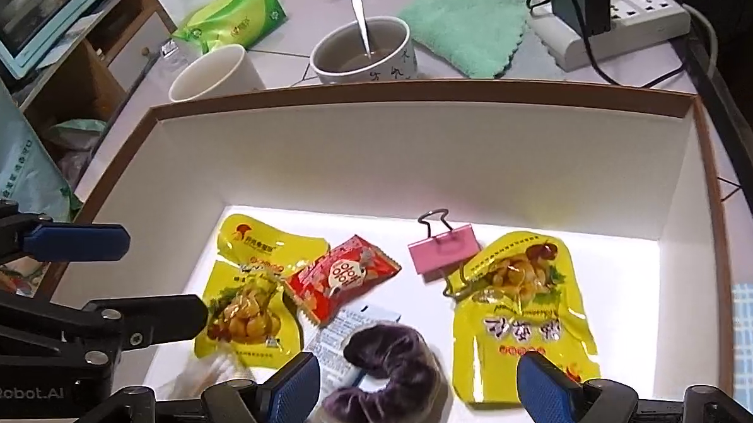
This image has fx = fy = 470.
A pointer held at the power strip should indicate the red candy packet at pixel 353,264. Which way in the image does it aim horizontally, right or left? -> Left
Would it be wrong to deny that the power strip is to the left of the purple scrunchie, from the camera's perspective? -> No
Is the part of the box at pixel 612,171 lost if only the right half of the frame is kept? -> No
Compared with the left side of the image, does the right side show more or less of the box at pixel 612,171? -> More
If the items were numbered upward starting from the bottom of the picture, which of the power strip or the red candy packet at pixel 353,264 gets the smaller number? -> The red candy packet
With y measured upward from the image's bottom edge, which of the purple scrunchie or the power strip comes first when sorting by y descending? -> The power strip
